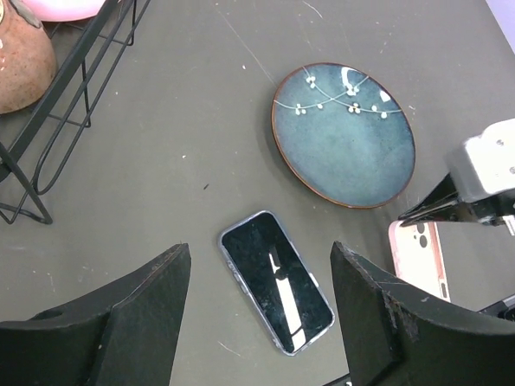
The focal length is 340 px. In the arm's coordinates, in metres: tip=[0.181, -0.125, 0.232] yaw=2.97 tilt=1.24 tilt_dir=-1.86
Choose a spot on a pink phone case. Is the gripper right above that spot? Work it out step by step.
Pink phone case: pixel (415, 244)
Going straight down, the gripper lands at: (195, 297)
Gap right in the picture ~ 0.253 m
Gap up in the picture ~ 0.065 m
Picture right, in the arm's axes = (cos(yaw), sin(yaw)) = (cos(2.97), sin(2.97)) = (-0.985, 0.171)
Picture up, in the arm's axes = (-sin(yaw), cos(yaw)) = (-0.171, -0.985)
Move = gap right * picture right + gap up * picture up = 0.253 * (-0.985, 0.171) + 0.065 * (-0.171, -0.985) = (-0.260, -0.021) m
Target = tip + move = (0.181, -0.125) + (-0.260, -0.021) = (-0.079, -0.146) m
Length of the move = sqrt((-0.260)**2 + (-0.021)**2) = 0.261 m
Lined up (within 0.02 m)? 0.261 >= 0.02, so no
